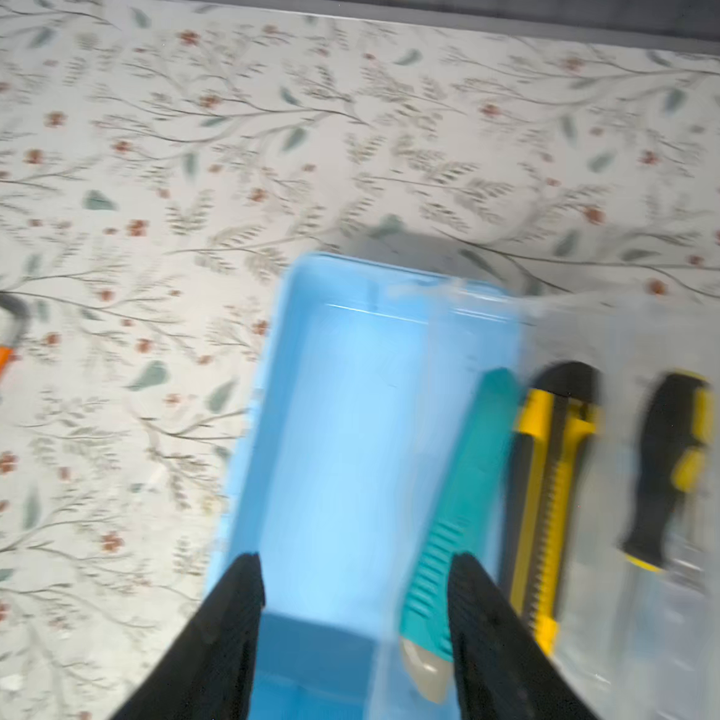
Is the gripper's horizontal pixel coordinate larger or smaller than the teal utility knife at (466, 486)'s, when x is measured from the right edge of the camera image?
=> Larger.
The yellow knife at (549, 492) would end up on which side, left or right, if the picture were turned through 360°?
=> Right.
